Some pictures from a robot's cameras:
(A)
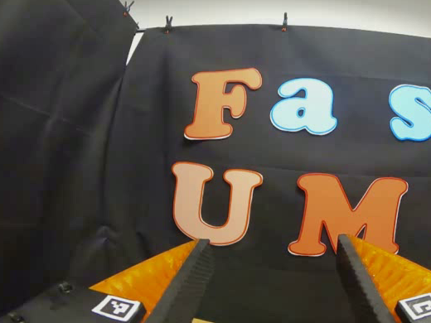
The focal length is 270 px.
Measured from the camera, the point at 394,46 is 813 mm away.
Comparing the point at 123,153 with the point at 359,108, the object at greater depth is the point at 123,153.
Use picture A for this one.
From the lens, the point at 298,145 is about 857 mm away.
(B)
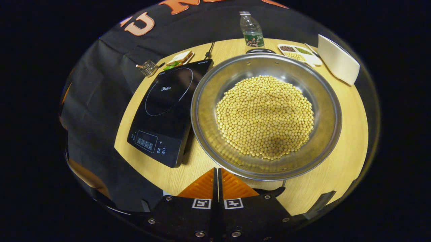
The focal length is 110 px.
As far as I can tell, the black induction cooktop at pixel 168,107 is 254 mm from the camera.
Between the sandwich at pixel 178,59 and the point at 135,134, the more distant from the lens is the sandwich at pixel 178,59.
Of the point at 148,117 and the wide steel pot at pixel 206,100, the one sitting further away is the point at 148,117.
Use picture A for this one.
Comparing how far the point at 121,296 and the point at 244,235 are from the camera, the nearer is the point at 121,296.
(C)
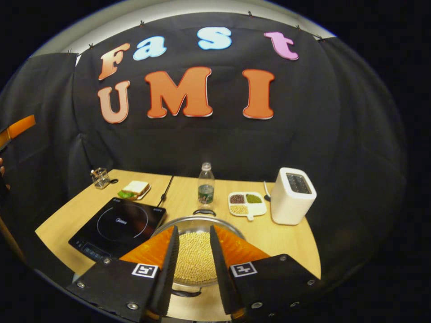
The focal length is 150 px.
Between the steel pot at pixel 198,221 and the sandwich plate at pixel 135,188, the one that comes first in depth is the steel pot.
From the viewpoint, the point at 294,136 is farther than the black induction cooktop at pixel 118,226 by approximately 361 mm.
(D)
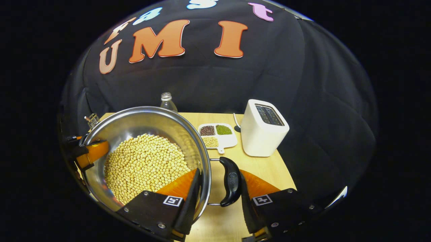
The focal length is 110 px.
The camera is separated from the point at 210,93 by 593 mm.
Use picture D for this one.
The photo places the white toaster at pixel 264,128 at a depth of 257 mm.
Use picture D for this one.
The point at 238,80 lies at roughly 537 mm from the camera.
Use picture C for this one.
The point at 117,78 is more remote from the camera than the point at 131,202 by 139 mm.
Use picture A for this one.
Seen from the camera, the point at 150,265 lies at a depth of 124 mm.
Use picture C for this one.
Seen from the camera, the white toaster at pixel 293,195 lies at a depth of 424 mm.
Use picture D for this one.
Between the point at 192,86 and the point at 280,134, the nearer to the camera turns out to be the point at 280,134.
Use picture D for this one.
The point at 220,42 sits 379 mm from the camera.
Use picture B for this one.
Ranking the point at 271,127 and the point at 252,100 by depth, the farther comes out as the point at 252,100.
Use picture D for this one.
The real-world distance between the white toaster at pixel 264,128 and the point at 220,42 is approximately 485 mm.
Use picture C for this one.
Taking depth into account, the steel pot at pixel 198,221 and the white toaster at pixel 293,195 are 324 mm apart.
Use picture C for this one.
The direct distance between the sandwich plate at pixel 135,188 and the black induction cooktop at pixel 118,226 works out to 275 mm.
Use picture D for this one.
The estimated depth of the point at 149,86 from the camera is 527 mm.
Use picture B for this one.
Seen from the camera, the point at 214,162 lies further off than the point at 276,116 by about 30 mm.
